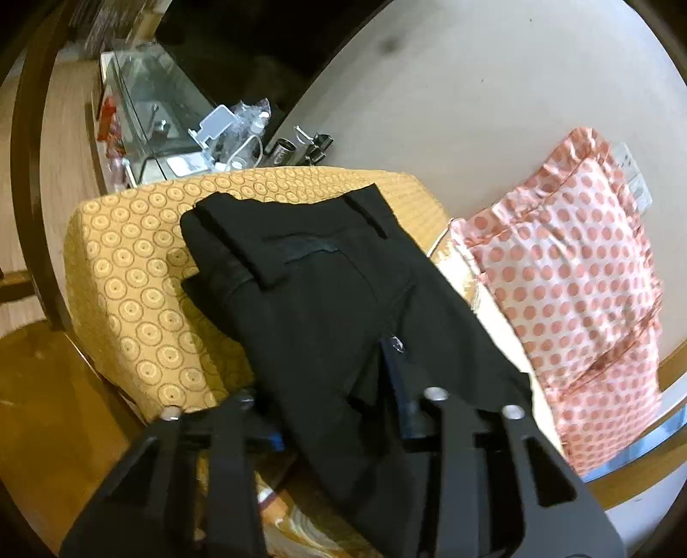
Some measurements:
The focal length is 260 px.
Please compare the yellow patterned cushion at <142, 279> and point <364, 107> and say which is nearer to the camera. The yellow patterned cushion at <142, 279>
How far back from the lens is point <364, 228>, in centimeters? 19.7 centimeters
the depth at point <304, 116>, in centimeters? 61.8 centimeters
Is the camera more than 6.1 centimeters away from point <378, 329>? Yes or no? Yes
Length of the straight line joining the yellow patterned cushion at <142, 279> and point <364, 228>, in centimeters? 15.4 centimeters
